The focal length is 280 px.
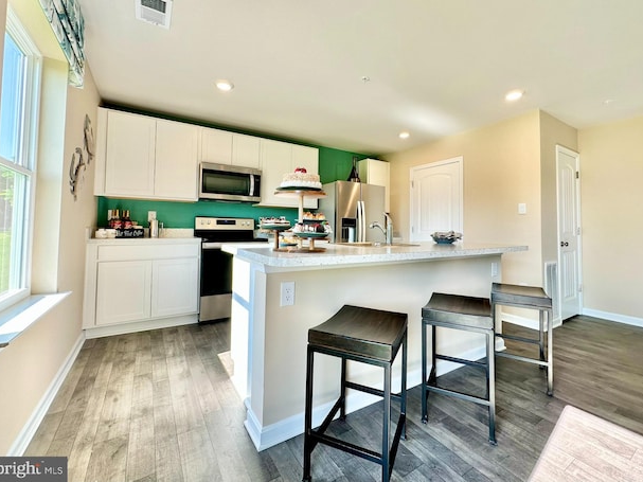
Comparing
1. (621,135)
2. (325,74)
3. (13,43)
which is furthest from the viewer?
(621,135)

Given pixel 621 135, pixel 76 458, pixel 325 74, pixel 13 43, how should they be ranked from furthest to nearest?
1. pixel 621 135
2. pixel 325 74
3. pixel 13 43
4. pixel 76 458

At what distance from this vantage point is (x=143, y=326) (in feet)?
10.1

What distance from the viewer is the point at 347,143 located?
14.7 feet

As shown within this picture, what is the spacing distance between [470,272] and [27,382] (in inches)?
115

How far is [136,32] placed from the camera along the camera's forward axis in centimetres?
201

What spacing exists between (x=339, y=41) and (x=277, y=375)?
2265 mm

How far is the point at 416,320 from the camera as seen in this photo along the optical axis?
2.02 metres

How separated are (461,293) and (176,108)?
140 inches

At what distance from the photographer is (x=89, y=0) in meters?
1.74

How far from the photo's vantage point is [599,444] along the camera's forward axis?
57cm

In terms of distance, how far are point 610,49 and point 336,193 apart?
2.99 m

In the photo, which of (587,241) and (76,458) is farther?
(587,241)

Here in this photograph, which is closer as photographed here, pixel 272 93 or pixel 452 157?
pixel 272 93

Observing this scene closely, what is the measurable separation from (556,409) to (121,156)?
4235mm

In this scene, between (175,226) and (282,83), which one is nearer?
(282,83)

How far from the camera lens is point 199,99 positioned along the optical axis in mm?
3019

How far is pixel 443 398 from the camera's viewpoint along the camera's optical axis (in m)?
1.86

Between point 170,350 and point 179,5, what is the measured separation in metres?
2.61

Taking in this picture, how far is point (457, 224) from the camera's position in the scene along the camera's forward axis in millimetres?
3980

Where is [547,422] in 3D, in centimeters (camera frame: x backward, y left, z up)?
(-160, -130, -104)

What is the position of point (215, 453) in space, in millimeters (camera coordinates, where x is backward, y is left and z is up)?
(-1397, 517, -1042)

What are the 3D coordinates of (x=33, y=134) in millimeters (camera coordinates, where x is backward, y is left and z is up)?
(-1814, 1801, 670)
